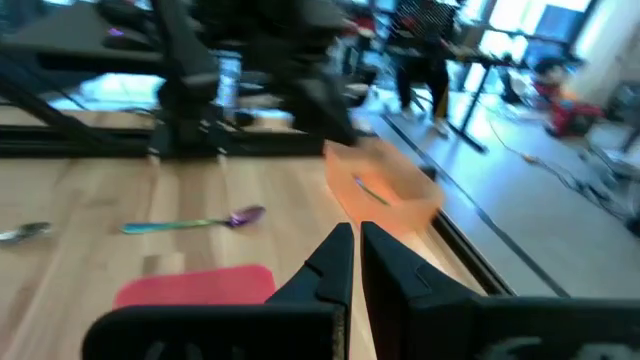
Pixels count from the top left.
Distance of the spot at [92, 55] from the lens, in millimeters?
740
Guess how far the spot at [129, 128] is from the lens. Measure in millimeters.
571
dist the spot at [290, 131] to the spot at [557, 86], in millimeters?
4800
